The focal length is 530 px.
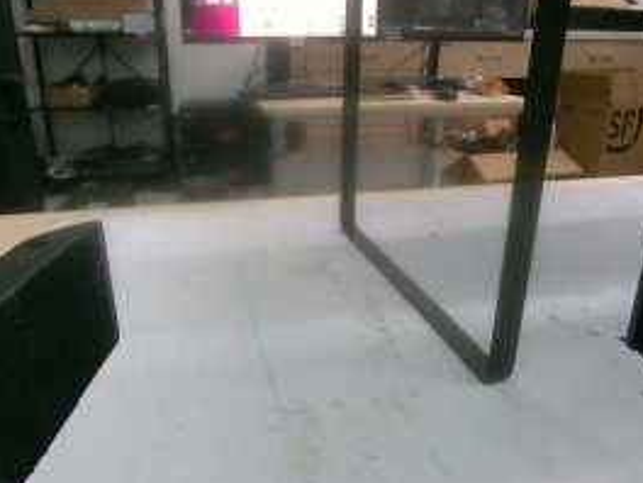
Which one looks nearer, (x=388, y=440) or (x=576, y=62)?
(x=388, y=440)

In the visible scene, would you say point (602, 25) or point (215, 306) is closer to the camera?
point (215, 306)

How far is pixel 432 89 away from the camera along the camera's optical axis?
1.61 m

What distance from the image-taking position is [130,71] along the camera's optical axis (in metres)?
2.94

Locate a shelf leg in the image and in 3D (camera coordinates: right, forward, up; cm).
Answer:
[532,159], at (7.5, 18.7, 2.9)

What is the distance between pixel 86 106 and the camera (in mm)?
2721

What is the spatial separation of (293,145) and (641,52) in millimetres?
1756

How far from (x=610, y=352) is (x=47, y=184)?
3.07 m

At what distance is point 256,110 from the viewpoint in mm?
1367

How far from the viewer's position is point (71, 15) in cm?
264.1

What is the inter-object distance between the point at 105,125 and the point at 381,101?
218.2 cm

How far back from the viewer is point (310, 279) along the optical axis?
31.6cm

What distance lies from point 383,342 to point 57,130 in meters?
3.21

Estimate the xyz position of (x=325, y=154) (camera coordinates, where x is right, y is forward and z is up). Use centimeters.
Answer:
(1.2, 182.4, 30.0)

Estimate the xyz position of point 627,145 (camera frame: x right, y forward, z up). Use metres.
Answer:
(1.339, 2.302, 0.423)

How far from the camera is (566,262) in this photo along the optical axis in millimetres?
342

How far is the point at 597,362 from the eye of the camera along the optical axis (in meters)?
0.24

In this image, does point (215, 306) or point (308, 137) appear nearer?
point (215, 306)
